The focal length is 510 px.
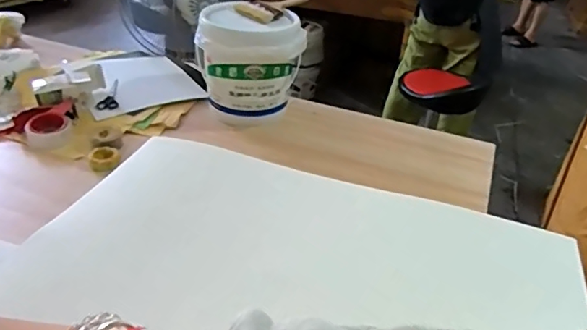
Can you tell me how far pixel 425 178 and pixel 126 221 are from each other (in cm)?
92.4

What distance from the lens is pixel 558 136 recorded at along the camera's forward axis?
259.2cm

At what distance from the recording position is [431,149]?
1.270 metres

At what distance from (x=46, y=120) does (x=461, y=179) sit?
38.17 inches

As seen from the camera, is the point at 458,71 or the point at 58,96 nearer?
the point at 58,96

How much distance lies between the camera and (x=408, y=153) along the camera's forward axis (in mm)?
1273

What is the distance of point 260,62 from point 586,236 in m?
1.196

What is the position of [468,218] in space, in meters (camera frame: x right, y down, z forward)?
(0.138, 0.042, 0.407)

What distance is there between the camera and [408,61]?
2.323 metres

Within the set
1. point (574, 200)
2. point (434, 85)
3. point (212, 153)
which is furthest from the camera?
point (434, 85)

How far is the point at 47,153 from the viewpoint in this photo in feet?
3.842

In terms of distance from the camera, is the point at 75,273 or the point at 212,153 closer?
the point at 75,273

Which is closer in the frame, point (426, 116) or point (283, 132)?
point (283, 132)

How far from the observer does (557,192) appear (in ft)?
6.080

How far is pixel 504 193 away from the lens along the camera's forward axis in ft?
7.987

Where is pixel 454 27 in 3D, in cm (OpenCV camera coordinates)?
(67.1, -57.1, 214.6)

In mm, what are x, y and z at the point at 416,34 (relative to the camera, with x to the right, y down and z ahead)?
(536, -571, 2253)

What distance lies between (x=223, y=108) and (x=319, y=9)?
157.3cm

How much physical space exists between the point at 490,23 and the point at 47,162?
5.812ft

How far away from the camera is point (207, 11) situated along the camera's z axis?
1251 mm

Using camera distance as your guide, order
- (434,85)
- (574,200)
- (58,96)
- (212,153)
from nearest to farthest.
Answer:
(212,153), (58,96), (574,200), (434,85)

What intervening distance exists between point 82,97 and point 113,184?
94.4 centimetres

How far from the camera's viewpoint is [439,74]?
2.291 meters
